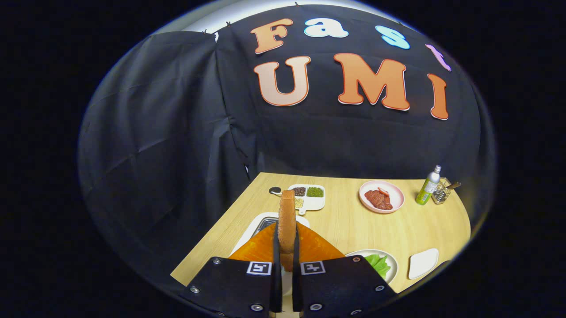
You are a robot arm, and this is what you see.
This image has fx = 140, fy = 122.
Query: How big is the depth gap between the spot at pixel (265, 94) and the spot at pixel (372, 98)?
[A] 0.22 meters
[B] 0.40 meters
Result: [A] 0.22 meters
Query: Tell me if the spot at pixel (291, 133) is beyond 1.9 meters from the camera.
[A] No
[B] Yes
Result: [A] No
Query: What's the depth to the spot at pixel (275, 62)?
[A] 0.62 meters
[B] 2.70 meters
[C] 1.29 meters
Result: [A] 0.62 meters
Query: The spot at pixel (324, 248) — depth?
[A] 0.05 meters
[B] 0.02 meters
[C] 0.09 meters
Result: [C] 0.09 meters
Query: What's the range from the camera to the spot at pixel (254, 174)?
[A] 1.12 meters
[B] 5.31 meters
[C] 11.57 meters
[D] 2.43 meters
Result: [A] 1.12 meters
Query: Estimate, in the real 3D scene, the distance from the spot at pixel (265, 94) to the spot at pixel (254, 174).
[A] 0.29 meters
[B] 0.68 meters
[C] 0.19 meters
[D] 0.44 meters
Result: [B] 0.68 meters
